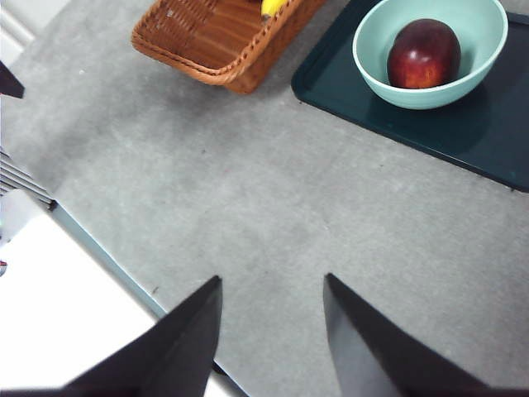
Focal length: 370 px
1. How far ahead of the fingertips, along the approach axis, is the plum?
220 millimetres
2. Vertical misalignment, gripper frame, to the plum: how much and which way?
up: 71 millimetres
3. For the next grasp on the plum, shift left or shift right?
right
